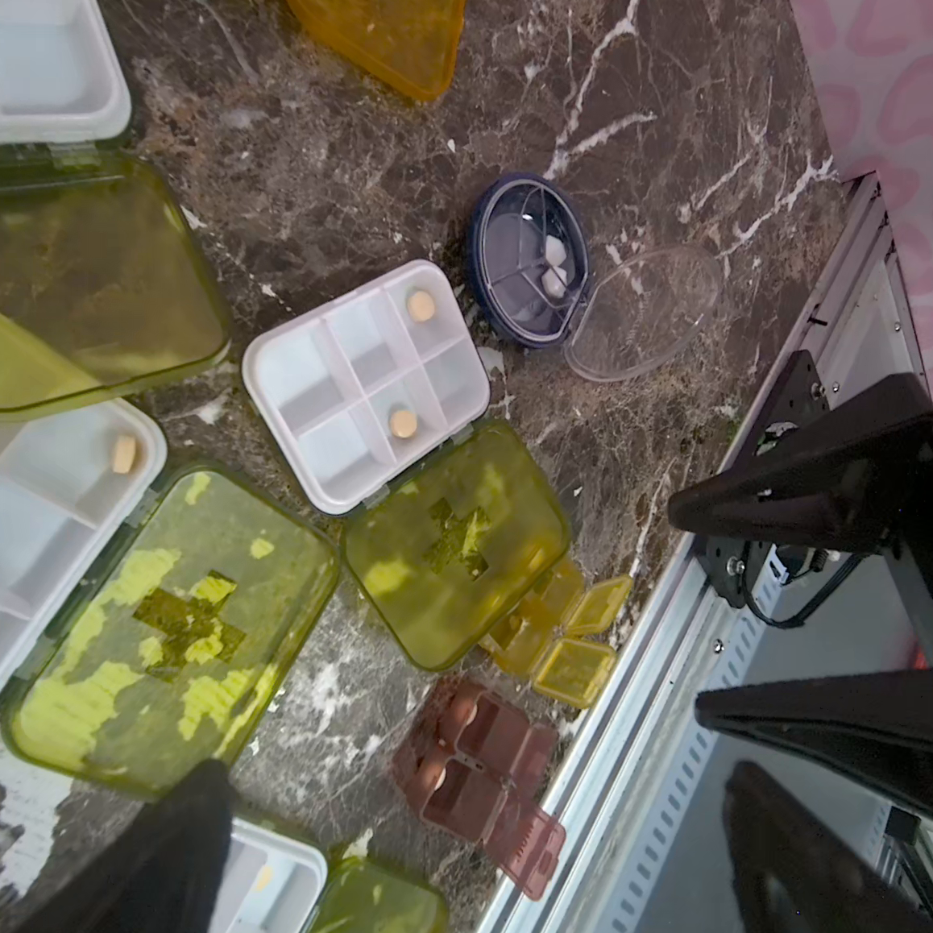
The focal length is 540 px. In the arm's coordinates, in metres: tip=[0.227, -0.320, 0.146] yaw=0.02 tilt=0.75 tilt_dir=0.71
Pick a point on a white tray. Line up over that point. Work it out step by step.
White tray: pixel (351, 360)
Where the gripper would land: (265, 617)
Gap right in the image ≈ 0.027 m
Gap up in the image ≈ 0.090 m
Image right, in the arm's axes = (cos(yaw), sin(yaw)) = (cos(0.02), sin(0.02)) = (1.000, 0.020)
Image up, in the arm's axes = (-sin(yaw), cos(yaw)) = (-0.020, 1.000)
Move = gap right × image right + gap up × image up = 0.027 × (1.000, 0.020) + 0.090 × (-0.020, 1.000) = (0.025, 0.091) m
New position = tip + move = (0.227, -0.320) + (0.025, 0.091) = (0.252, -0.229) m
Distance to move = √(0.025² + 0.091²) = 0.094 m
Lined up before the move (within 0.02 m)? 0.094 ≥ 0.02, so no
